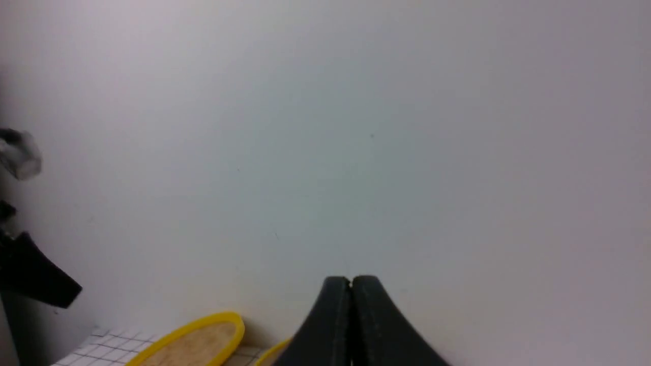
Distance of pixel (400, 134) from camera < 300mm?
[1] Yes [2] No
[2]
Distance of pixel (584, 251) from camera < 1000mm?
[1] Yes [2] No
[1]
Distance of pixel (324, 271) from camera < 300mm?
[1] No [2] Yes
[1]
